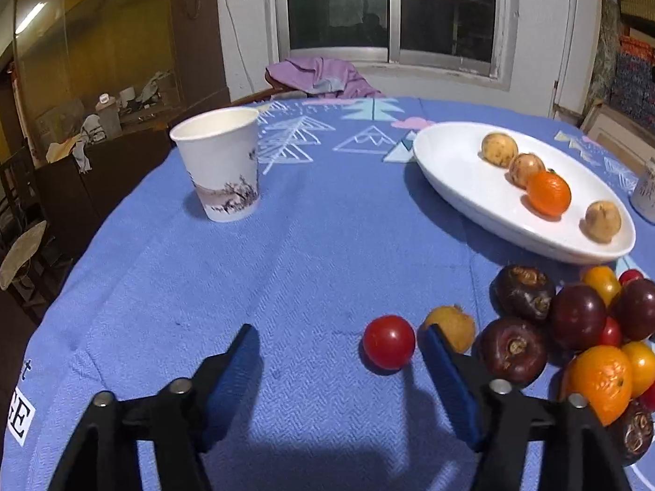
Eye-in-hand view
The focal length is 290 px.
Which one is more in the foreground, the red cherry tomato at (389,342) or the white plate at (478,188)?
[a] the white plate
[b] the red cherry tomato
b
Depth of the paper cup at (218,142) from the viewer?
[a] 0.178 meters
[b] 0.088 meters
a
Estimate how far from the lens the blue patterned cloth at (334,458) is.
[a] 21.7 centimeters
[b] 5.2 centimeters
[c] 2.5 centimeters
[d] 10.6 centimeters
d
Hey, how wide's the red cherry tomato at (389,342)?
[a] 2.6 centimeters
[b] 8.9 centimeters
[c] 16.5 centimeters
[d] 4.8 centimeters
a
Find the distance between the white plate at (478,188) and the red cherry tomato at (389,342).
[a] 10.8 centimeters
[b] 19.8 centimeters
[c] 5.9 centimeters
b
